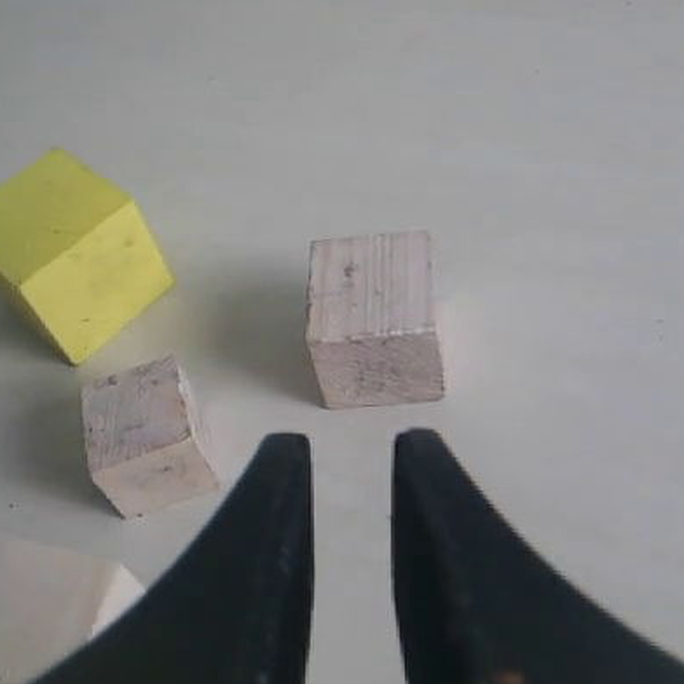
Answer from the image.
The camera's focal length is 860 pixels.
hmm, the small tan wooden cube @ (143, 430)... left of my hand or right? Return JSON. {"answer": "left"}
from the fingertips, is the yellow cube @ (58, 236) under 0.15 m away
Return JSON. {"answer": false}
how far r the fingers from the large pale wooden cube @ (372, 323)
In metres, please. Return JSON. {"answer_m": 0.199}
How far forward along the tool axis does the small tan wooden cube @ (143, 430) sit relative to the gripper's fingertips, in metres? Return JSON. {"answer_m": 0.177}
